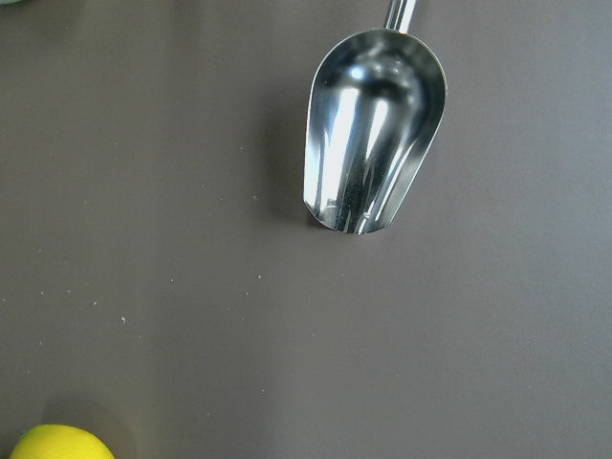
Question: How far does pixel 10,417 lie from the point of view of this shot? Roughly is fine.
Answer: 35 cm, roughly.

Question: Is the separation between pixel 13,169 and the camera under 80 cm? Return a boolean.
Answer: True

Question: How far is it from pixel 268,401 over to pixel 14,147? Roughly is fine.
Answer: approx 30 cm

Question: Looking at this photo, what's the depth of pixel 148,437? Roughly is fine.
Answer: I'd estimate 34 cm.

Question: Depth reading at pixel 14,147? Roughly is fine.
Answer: 37 cm.

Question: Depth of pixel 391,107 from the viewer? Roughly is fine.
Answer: Estimated at 33 cm.

